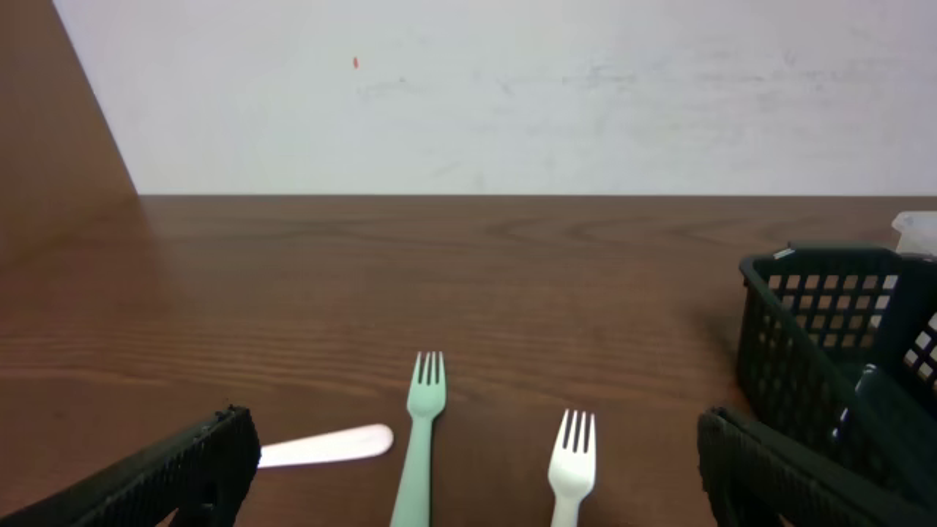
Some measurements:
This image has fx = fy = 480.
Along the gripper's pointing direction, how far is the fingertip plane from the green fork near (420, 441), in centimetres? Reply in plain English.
Measured along the approach axis, the fingertips are short of the green fork near (420, 441) by 14.3 cm.
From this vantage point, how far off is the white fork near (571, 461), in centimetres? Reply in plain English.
The distance from the camera to the white fork near (571, 461) comes out to 27.6 cm.
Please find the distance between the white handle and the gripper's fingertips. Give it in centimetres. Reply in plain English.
The white handle lies roughly 22.5 cm from the fingertips.
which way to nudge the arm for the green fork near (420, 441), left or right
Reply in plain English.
To bring the tool in line with the green fork near (420, 441), nudge it left.
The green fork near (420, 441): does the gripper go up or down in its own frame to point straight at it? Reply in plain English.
In gripper coordinates, the vertical direction toward the green fork near (420, 441) is down.
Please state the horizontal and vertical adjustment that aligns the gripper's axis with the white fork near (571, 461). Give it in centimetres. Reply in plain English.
In the plane normal to the approach direction, the tool must move to align with the white fork near (571, 461) by 5.8 cm right and 15.2 cm down.
